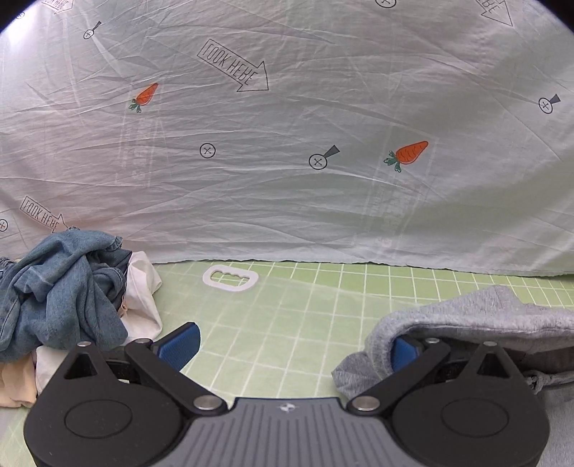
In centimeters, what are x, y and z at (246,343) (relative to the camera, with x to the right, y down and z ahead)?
(-5.1, 10.6, 32.4)

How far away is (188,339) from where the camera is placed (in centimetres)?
11.9

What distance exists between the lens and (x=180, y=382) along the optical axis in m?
0.067

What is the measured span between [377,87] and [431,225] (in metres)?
0.237

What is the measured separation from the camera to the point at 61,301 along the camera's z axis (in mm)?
234

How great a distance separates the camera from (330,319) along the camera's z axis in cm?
34.4

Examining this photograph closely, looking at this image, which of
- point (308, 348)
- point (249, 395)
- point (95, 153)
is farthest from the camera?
point (95, 153)

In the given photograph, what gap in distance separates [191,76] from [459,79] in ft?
1.399

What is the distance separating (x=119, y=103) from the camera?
38.0cm

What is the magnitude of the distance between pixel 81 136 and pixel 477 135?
721 mm

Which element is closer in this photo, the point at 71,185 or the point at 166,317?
the point at 166,317

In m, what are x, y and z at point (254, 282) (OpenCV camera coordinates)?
(-0.051, 0.037, 0.420)

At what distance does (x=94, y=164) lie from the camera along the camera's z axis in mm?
419

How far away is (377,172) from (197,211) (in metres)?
0.327

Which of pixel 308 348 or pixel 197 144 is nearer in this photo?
pixel 308 348

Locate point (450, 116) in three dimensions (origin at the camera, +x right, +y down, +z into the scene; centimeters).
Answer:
(24.1, -21.0, 29.7)

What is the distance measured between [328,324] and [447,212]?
266mm

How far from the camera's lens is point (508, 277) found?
0.355 meters

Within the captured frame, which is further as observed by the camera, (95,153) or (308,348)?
(95,153)

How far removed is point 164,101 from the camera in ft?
1.267

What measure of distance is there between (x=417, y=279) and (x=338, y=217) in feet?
0.549

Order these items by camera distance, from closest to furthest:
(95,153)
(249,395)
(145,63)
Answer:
1. (249,395)
2. (145,63)
3. (95,153)

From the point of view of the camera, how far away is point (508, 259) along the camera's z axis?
1.161 feet
